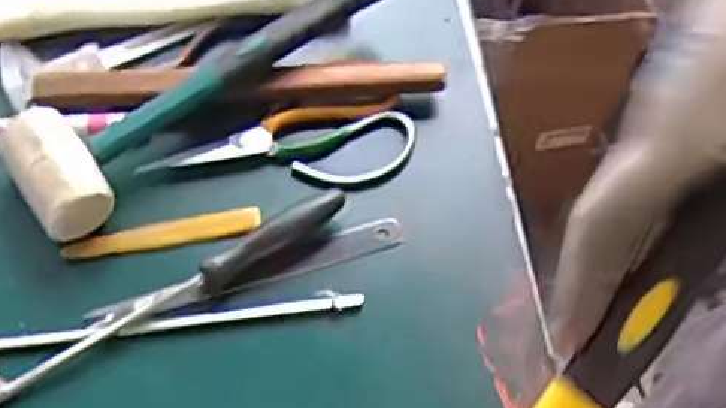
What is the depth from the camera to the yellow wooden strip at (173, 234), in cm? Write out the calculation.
Edges: (60, 253), (261, 218)
True span parallel to the image plane ≈ 13.2 cm
Apparent span = √((261 − 60)² + (253 − 218)²) = 204 px
Focal length ≈ 880 px
Distance from the camera = focal length × true span / apparent span = 880 × 13.2 / 204 = 56.9 cm
